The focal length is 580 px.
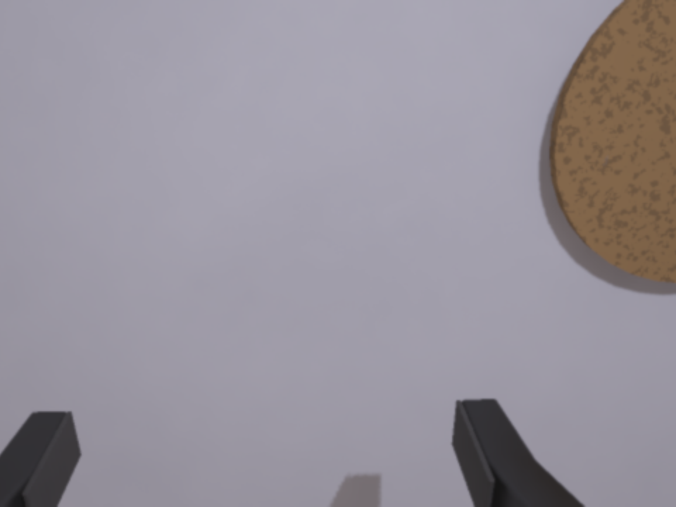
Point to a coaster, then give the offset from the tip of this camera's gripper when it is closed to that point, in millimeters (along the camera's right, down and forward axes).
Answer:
(661, 140), offset (105, -75, 11)

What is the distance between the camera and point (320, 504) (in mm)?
206

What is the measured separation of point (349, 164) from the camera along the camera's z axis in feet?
0.526

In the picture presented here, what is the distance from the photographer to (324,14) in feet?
0.477

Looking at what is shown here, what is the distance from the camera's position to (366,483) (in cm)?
20.4

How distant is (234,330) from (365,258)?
0.152ft

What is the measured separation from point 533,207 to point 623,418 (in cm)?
8.5

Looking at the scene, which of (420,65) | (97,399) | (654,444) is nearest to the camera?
(420,65)

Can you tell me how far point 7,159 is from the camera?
0.153m

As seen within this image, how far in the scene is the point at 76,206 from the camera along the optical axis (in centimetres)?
15.9

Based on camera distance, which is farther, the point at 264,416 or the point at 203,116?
the point at 264,416

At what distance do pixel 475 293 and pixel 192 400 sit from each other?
97 mm

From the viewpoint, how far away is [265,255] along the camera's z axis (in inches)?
6.65

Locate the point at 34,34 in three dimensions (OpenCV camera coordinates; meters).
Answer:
(-0.077, -0.056, 0.142)

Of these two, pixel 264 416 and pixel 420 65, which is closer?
pixel 420 65

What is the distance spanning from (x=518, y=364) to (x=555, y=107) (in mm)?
80

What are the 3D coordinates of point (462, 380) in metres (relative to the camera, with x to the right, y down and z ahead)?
(0.040, 0.041, 0.190)

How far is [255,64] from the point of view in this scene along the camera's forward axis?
14.9 centimetres
